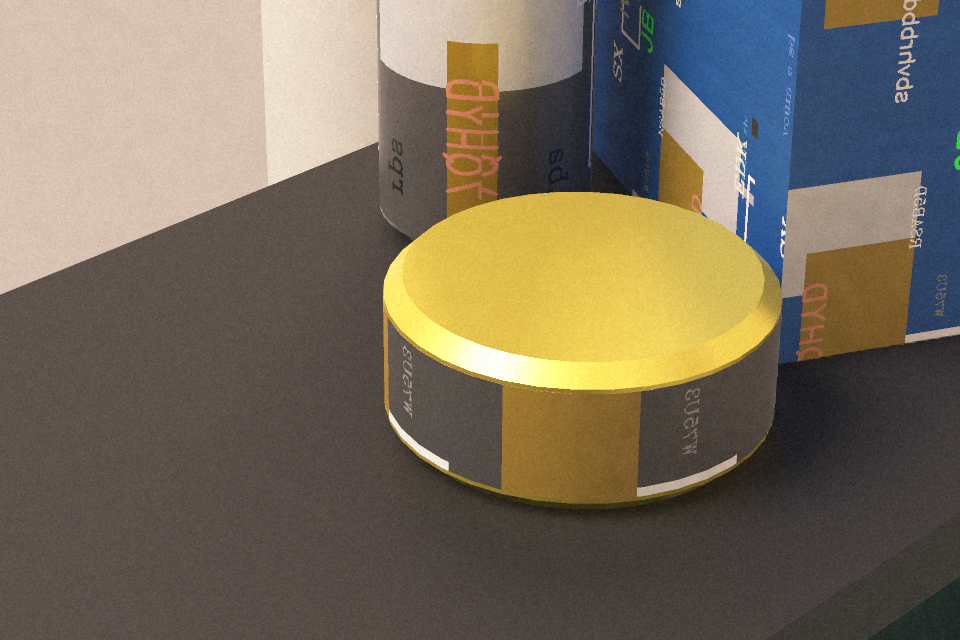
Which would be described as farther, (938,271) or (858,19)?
(938,271)

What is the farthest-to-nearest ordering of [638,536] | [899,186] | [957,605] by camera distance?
[957,605] → [899,186] → [638,536]

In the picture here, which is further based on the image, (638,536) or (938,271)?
(938,271)

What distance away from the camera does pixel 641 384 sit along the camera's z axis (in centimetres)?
50.6

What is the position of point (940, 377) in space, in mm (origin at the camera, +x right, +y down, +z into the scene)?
(104, 13, 571)

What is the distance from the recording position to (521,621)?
489 millimetres

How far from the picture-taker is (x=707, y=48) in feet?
1.922

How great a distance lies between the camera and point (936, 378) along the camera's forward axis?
0.571 metres

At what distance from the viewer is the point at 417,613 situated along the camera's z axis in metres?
0.491

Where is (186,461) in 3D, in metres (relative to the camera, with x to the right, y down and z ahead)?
(-0.062, 0.030, 0.539)

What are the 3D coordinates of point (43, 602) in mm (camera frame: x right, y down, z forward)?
(-85, 55, 494)

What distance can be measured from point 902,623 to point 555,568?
1.336 ft

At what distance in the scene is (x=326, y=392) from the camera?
56.4cm

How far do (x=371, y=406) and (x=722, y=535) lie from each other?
0.089 meters

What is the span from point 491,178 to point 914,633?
0.346 metres

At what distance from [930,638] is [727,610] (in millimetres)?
404

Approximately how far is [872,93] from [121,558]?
18.8 centimetres

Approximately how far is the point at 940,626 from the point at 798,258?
344mm

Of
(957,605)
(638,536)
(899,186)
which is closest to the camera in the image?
(638,536)

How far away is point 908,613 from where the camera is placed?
882 millimetres

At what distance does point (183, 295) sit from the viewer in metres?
0.603

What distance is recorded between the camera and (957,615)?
34.07 inches

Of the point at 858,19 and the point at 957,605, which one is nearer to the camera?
the point at 858,19
